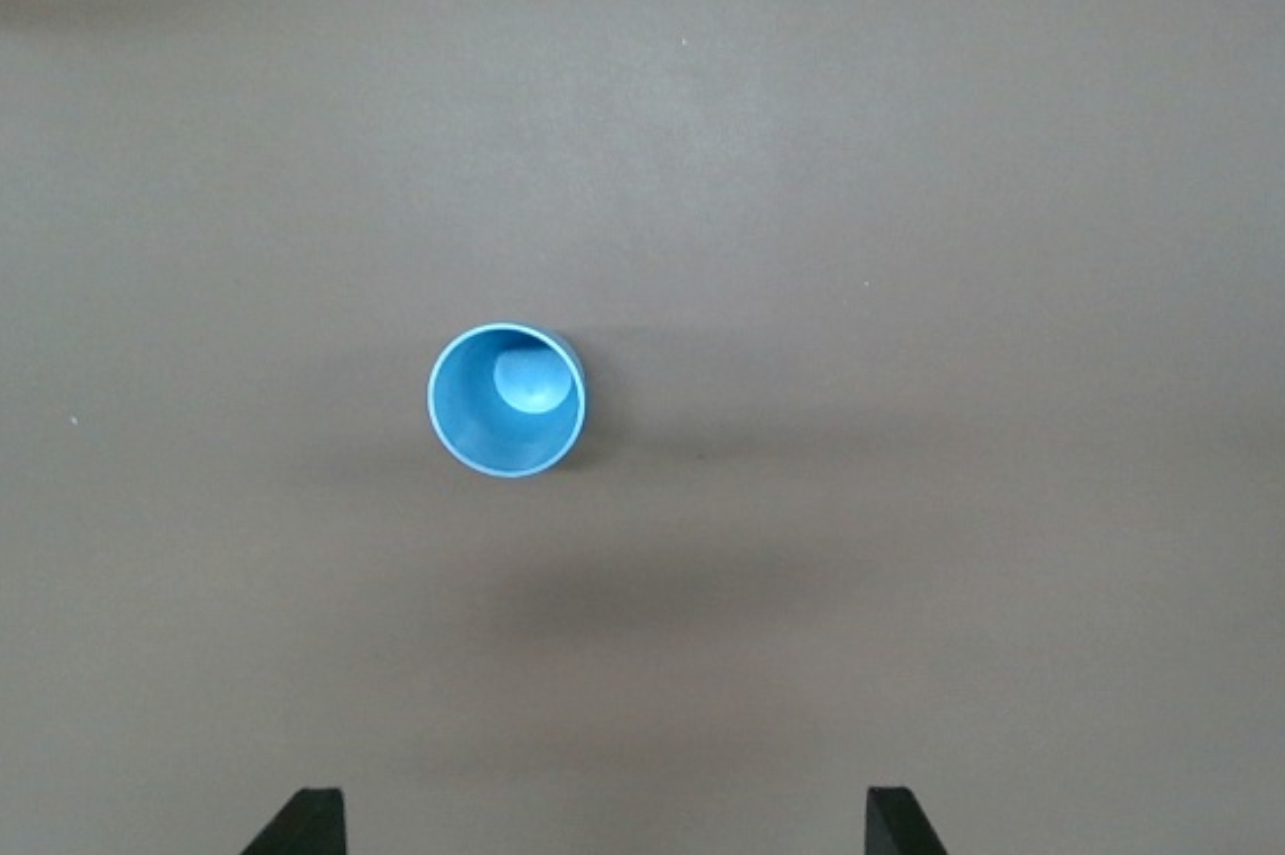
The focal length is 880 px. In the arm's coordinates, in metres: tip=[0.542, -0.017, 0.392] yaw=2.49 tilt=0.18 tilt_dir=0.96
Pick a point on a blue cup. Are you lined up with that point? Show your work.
Blue cup: pixel (508, 399)
Spot straight below the gripper: (641, 405)
Error right in the picture ≈ -0.082 m
Error up in the picture ≈ 0.007 m
Picture right, in the arm's axes = (cos(yaw), sin(yaw)) = (cos(2.49), sin(2.49)) = (-0.795, 0.606)
Picture up, in the arm's axes = (-sin(yaw), cos(yaw)) = (-0.606, -0.795)
Move = error right × picture right + error up × picture up = -0.082 × (-0.795, 0.606) + 0.007 × (-0.606, -0.795) = (0.061, -0.055) m
Goal = tip + move = (0.542, -0.017) + (0.061, -0.055) = (0.603, -0.072) m
Length of the move = √(0.061² + (-0.055)²) = 0.082 m
Lined up (within 0.02 m)? 0.082 ≥ 0.02, so no
